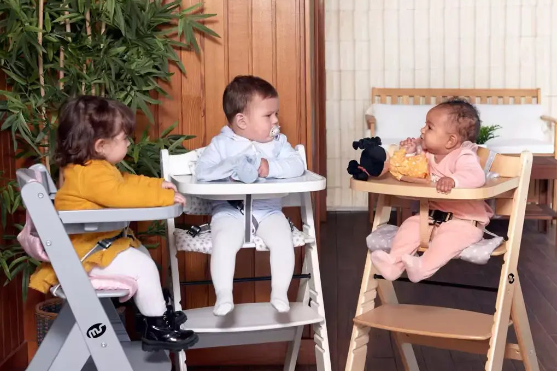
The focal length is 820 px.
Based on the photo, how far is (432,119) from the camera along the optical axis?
258 centimetres

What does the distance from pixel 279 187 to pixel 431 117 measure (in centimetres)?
60

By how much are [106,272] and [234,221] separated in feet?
1.45

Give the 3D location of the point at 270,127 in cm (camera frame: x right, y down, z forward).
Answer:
(-3, -18, 260)

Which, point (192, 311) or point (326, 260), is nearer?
point (192, 311)

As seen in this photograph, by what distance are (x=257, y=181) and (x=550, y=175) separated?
3.22 metres

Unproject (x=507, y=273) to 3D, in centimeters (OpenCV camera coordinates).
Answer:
(68, 26, 241)

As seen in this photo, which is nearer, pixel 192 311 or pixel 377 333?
pixel 192 311

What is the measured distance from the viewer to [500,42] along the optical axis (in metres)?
6.31

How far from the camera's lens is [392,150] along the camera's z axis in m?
2.74

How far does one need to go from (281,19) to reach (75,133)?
3.25 feet

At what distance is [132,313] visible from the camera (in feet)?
10.3

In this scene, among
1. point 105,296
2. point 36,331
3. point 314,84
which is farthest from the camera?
point 314,84

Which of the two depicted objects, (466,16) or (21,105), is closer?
(21,105)

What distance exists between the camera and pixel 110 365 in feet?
6.98

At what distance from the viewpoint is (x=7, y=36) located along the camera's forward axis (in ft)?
8.91

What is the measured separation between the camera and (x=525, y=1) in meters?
6.24

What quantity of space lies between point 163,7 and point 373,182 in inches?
37.8

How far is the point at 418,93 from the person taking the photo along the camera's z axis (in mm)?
6304

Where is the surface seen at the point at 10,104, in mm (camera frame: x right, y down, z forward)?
(-875, -266, 2725)

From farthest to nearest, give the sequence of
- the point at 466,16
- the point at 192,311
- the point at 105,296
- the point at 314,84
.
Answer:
the point at 466,16 → the point at 314,84 → the point at 192,311 → the point at 105,296

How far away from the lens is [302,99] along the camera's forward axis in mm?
2946

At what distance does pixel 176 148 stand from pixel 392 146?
2.44 ft
